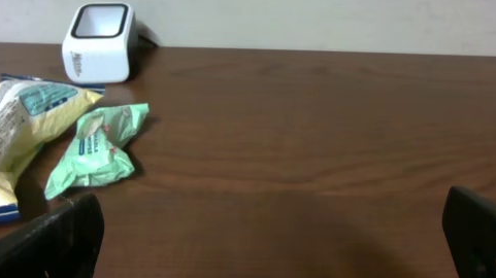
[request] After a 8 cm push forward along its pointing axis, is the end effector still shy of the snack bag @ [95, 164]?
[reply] Yes.
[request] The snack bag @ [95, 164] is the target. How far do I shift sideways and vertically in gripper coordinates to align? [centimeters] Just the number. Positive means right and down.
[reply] -15.7, 10.7
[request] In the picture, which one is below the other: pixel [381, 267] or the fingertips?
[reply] Pixel [381, 267].
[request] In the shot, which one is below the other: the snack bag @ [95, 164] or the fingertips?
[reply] The fingertips.
